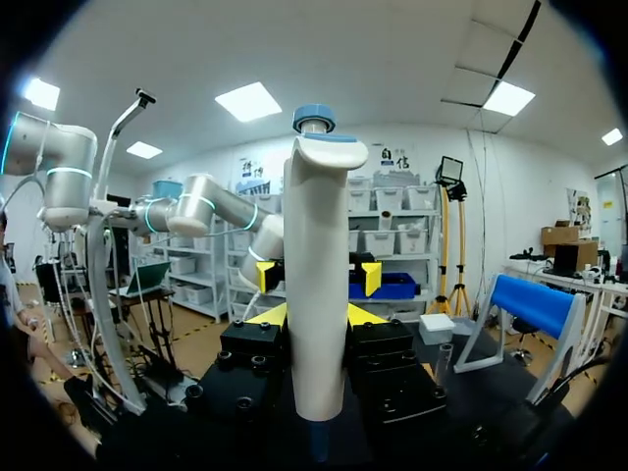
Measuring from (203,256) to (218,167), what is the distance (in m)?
1.493

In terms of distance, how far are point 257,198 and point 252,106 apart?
3.604 ft

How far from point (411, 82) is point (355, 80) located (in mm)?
579

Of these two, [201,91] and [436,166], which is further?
[436,166]

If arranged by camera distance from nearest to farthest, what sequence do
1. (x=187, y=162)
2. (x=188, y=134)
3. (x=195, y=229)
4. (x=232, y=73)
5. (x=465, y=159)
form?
(x=195, y=229) → (x=232, y=73) → (x=465, y=159) → (x=188, y=134) → (x=187, y=162)

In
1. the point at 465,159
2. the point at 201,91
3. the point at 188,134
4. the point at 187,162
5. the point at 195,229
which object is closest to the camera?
the point at 195,229

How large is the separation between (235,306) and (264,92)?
2417 mm

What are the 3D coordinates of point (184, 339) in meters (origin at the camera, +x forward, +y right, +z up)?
(1.700, -1.475, -1.204)

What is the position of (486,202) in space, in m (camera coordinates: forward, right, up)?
(2.048, 2.205, 0.360)

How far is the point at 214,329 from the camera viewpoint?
2.085 meters

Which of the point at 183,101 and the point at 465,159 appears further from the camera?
the point at 465,159

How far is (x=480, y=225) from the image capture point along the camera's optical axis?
2.041 metres

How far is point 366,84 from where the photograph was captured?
66.51 inches

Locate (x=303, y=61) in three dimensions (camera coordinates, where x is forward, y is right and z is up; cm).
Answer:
(138.9, -13.2, 150.0)

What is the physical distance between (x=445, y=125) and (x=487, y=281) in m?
2.168

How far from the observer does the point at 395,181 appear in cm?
235.7

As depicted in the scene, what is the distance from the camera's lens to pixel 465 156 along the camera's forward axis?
7.014 feet

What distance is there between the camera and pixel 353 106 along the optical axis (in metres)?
2.101

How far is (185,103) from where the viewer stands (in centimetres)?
173.8

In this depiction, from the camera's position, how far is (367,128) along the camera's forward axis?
2.494 m

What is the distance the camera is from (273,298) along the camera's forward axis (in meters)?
2.403

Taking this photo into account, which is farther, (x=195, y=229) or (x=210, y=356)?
(x=210, y=356)

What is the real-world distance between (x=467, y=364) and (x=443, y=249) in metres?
1.505
